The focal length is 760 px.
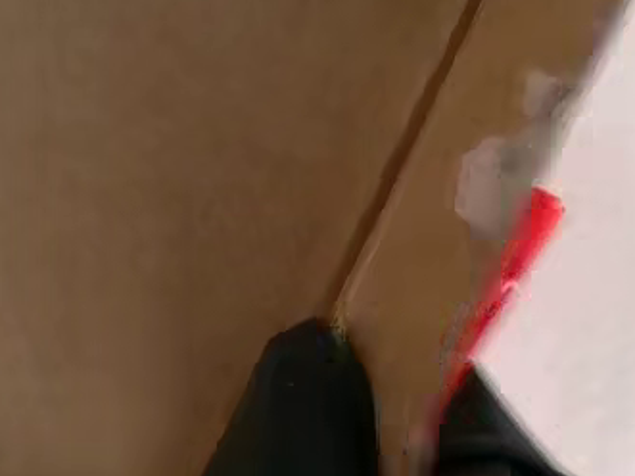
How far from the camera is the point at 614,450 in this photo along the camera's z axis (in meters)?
0.157

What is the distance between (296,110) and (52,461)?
0.066 m

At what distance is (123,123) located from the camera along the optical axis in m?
0.118

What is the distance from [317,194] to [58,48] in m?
0.047

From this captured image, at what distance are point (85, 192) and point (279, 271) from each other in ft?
0.106

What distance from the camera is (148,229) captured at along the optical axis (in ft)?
0.384

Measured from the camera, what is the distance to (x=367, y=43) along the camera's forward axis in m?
0.122

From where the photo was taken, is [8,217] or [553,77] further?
[8,217]

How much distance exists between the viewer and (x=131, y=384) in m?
0.115

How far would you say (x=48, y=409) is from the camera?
0.114 metres

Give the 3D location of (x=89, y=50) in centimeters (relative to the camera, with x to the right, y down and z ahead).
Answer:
(-3.6, -2.9, 11.9)

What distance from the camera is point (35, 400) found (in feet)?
0.375

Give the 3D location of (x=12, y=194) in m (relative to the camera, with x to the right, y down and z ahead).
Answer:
(-0.047, -0.007, 0.117)

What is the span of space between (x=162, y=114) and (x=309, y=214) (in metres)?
0.028

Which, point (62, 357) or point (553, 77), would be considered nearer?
point (553, 77)

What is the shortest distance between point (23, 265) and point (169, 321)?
0.079ft

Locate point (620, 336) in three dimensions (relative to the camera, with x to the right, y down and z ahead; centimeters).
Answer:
(6.3, 2.1, 15.8)

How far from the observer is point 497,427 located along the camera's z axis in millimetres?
66

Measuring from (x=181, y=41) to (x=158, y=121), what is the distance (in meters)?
0.013

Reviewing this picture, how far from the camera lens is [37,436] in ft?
0.375
